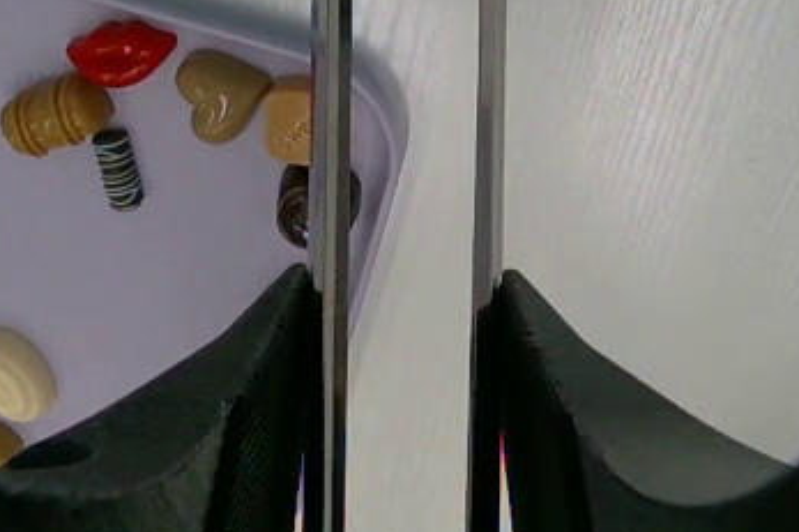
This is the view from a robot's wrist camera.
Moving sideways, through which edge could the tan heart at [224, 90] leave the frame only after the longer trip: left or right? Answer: Right.
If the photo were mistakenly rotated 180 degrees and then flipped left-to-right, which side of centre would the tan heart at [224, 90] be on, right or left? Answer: Left.
